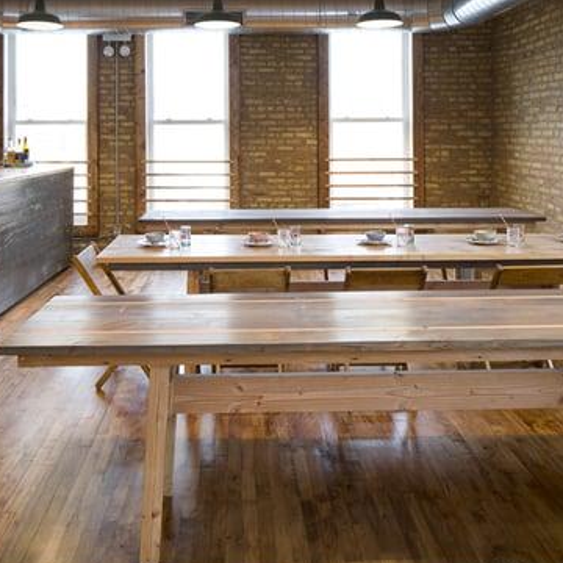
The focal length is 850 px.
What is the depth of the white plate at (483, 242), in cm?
534.0
